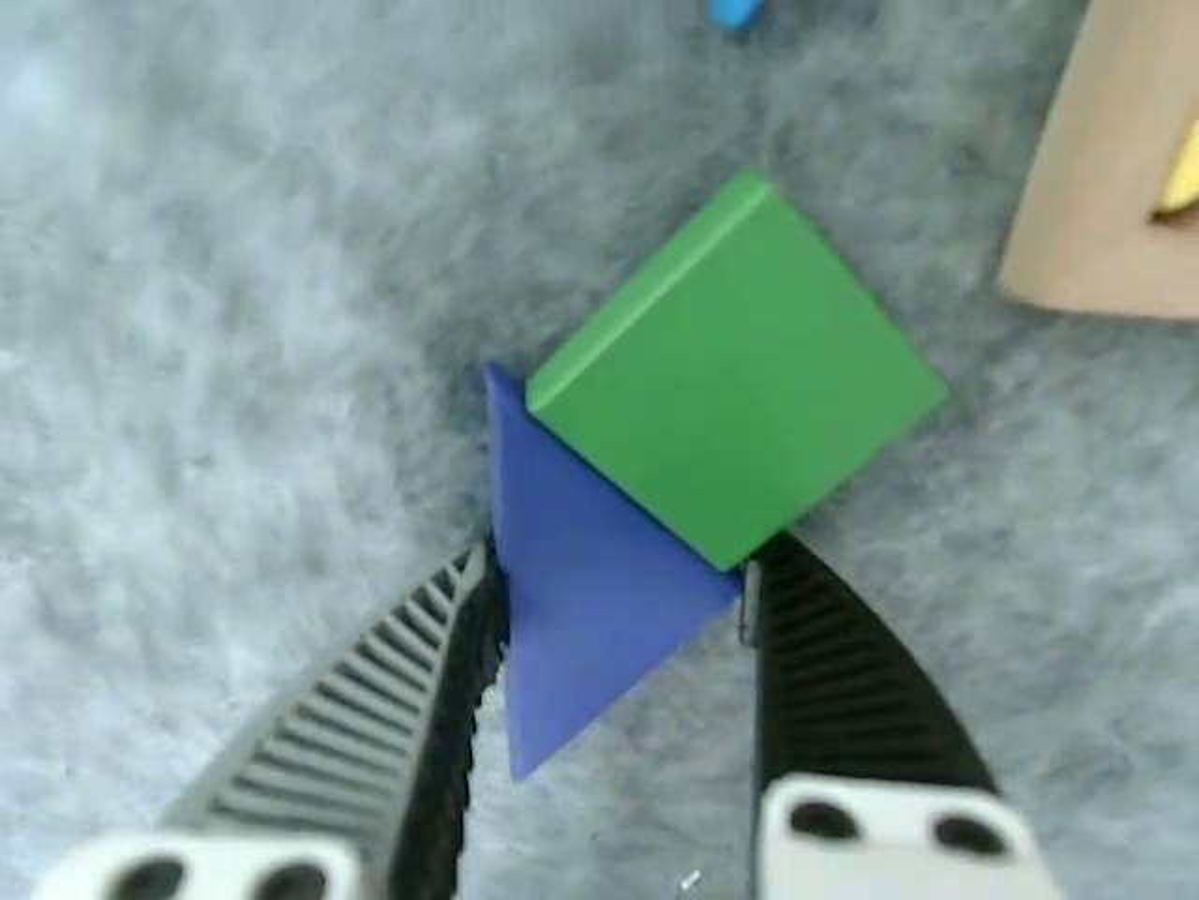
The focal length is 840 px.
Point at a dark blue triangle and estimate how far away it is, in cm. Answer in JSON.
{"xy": [583, 584], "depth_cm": 11.0}
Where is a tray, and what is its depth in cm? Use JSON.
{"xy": [1106, 186], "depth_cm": 8.5}
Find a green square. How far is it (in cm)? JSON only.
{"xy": [735, 394], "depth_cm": 9.5}
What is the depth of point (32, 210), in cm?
9.2
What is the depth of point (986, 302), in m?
0.098
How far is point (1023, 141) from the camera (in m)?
0.089
